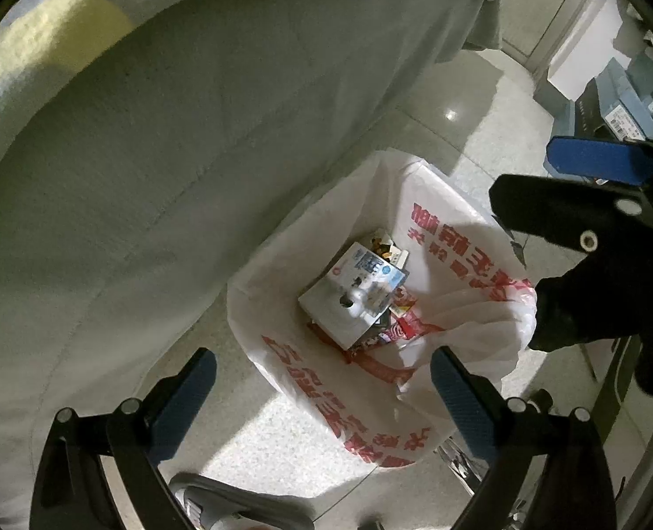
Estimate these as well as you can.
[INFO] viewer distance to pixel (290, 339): 0.294 metres
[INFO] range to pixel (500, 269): 0.228 metres
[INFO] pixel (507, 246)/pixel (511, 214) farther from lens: pixel (507, 246)
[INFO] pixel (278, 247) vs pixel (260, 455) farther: pixel (260, 455)
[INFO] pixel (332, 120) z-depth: 0.194 metres
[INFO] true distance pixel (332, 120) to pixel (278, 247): 0.111 metres
